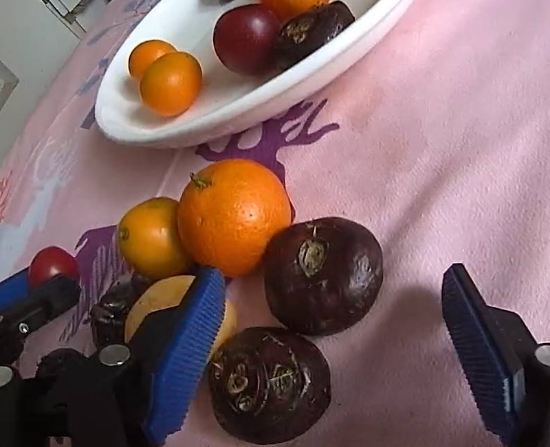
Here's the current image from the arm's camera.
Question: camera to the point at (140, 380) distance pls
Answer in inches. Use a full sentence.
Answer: In camera coordinates, the point at (140, 380) has a depth of 3.2 inches.

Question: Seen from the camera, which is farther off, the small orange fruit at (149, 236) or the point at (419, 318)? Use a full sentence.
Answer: Of the two, the small orange fruit at (149, 236) and the point at (419, 318), the farther is the small orange fruit at (149, 236).

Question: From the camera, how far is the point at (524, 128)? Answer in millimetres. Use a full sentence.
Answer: Looking through the camera, the point at (524, 128) is about 132 millimetres away.

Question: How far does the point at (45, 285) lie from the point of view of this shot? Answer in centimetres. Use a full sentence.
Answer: The distance from the camera to the point at (45, 285) is 19.0 centimetres.

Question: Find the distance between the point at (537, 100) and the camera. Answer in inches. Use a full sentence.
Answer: From the viewpoint of this photo, the point at (537, 100) is 5.2 inches away.

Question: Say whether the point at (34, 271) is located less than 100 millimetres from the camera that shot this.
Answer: no

